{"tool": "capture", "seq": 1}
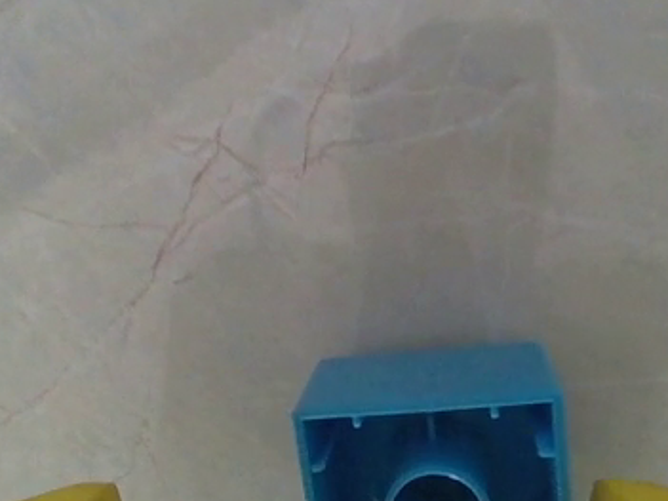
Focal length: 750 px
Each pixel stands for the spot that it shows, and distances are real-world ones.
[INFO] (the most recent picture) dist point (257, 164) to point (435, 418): 4 centimetres
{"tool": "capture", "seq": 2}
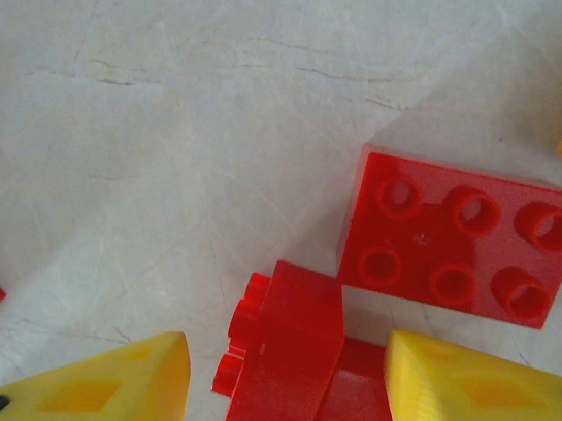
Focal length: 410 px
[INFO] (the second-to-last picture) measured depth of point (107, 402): 12 centimetres
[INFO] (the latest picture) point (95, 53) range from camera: 11 centimetres
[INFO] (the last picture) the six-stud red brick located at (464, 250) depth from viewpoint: 9 centimetres
